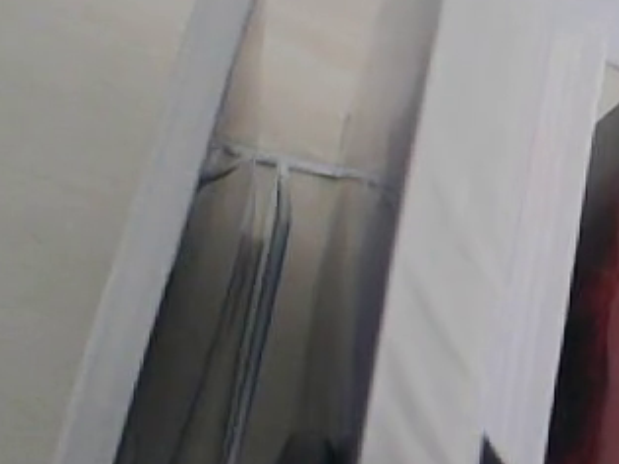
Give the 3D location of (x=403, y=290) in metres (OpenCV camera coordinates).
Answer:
(0.009, 0.005, 0.090)

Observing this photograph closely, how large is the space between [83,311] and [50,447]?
0.055 metres

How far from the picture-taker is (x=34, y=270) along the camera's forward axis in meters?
0.407

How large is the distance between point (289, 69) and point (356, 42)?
0.036 metres

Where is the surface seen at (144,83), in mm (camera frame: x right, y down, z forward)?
(-72, -66, 438)

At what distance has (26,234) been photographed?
41.1cm

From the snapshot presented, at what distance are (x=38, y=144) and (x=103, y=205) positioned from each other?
0.038m

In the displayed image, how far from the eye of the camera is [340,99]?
17.70 inches

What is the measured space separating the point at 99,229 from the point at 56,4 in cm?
10.6

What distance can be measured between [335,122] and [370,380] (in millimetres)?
363

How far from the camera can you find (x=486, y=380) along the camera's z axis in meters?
0.088

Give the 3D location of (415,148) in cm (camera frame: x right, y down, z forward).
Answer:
(1.0, -0.8, 9.4)

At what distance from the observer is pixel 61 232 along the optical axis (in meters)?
0.414

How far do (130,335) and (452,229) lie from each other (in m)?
0.112

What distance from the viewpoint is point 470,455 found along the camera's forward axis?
87mm

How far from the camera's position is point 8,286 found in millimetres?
404

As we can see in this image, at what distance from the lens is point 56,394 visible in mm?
393

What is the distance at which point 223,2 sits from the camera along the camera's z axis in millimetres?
217

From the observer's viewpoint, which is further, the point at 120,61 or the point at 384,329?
the point at 120,61
